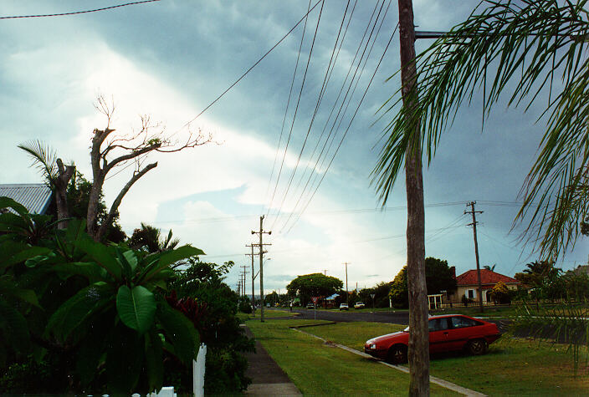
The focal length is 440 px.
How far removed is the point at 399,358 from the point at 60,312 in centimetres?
1416

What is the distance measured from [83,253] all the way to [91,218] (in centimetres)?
1086

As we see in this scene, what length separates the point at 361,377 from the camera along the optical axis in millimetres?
11305

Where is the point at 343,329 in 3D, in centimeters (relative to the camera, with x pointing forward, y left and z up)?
(2945, -327, -877)

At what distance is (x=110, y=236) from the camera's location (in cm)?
2558

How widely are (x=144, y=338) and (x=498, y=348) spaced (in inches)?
644

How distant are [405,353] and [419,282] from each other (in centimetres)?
914

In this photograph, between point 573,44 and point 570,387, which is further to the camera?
point 570,387

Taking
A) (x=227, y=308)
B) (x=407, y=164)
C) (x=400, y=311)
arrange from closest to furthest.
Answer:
(x=407, y=164), (x=227, y=308), (x=400, y=311)

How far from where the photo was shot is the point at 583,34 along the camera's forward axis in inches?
83.0

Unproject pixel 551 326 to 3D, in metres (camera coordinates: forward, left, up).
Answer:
(3.66, -2.14, -1.06)

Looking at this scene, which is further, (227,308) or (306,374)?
(306,374)

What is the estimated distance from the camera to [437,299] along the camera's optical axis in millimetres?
63219

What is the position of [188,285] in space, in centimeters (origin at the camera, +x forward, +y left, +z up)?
(1004, 241, -198)

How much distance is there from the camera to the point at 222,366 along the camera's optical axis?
7.49 meters

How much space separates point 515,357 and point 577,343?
1245 centimetres

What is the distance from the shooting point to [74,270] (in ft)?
6.31

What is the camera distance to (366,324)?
103 ft

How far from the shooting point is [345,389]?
31.3 feet

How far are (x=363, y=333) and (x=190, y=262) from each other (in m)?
18.4

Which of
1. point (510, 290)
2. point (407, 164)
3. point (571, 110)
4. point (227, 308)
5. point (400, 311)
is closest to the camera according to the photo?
point (571, 110)

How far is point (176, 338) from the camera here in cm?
189

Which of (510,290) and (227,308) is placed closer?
(510,290)
